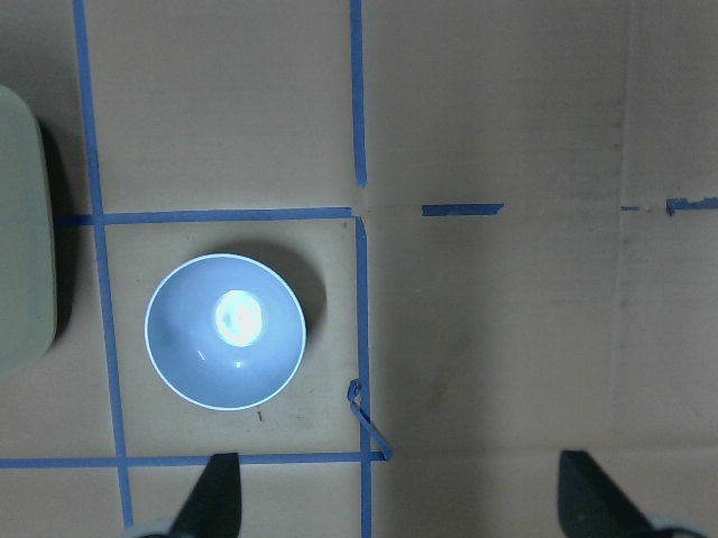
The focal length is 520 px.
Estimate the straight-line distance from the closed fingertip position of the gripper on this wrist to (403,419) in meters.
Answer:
0.350

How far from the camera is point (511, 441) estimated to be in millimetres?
502

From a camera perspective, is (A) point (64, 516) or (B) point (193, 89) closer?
(B) point (193, 89)

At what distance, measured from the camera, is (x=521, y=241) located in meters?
0.473

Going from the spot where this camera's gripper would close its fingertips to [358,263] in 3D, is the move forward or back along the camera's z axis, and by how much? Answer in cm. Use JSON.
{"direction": "forward", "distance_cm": 31.7}

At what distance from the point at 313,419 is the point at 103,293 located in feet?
0.751

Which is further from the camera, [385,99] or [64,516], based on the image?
[64,516]

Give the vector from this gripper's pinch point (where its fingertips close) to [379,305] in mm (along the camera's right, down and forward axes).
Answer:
(4, -26, 323)

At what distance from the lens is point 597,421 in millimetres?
500

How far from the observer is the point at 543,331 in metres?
0.486

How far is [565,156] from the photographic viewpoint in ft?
1.516

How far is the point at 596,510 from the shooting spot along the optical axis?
12.1 centimetres

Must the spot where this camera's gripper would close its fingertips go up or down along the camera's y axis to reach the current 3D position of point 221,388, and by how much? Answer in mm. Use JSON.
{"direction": "down", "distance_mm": 47}

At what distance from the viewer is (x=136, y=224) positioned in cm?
47.2

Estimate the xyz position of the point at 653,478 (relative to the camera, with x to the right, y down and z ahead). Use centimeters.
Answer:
(28.6, 20.3, 50.9)

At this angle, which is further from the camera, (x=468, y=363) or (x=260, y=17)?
(x=468, y=363)

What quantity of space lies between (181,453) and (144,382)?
7.8cm

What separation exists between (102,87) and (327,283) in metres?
0.260

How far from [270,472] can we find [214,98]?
0.355m

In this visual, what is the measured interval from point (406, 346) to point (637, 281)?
0.221 meters

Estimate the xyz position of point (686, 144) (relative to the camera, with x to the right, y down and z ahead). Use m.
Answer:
(0.287, -0.113, 0.460)

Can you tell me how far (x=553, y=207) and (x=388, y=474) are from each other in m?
0.297

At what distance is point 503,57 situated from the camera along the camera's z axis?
450mm

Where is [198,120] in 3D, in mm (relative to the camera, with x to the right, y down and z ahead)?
(-144, -133, 458)

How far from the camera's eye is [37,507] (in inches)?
20.13
